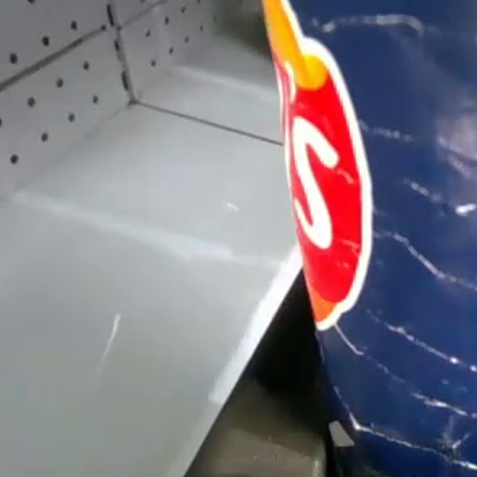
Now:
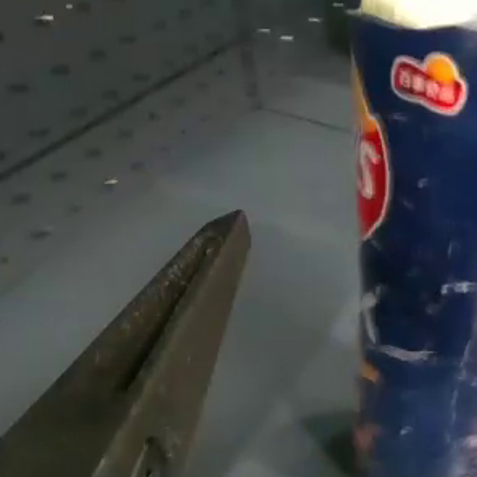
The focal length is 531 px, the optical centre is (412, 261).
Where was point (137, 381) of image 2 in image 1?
on the gripper
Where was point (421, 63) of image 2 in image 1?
moved
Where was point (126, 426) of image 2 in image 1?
on the gripper
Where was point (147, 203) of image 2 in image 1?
out of view
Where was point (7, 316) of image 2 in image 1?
out of view
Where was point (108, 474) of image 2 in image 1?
on the gripper
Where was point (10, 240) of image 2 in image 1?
out of view
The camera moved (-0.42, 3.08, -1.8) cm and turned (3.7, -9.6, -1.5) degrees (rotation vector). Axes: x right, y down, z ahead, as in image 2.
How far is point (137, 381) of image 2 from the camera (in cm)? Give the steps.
Match in image 1: it moves with the camera, so can't triangulate
Estimated depth: about 7.6 cm
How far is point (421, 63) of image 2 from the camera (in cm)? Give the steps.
Match in image 1: it moved, so can't triangulate
Estimated depth: about 8.7 cm
